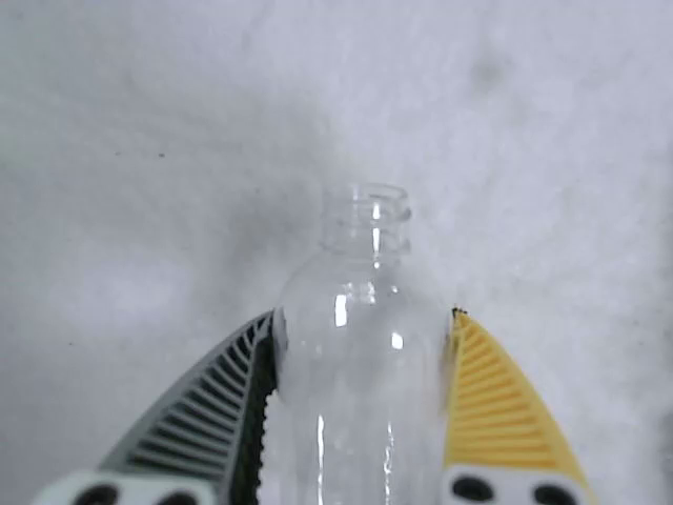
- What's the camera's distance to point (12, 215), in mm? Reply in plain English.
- Seen from the camera, point (12, 215) lies at a depth of 140 millimetres.
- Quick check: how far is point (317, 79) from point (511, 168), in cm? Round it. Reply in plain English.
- The vector from point (317, 79) to point (511, 168) has a length of 6 centimetres.
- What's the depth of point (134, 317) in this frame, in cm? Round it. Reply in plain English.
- Along the camera's viewing axis, point (134, 317) is 15 centimetres out.
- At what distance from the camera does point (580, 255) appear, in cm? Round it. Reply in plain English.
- The estimated depth of point (580, 255) from the camera is 14 centimetres.
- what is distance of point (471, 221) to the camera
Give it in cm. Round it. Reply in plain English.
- From the viewpoint of this photo, point (471, 221) is 14 centimetres away.
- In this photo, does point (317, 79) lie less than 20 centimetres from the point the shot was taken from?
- Yes.
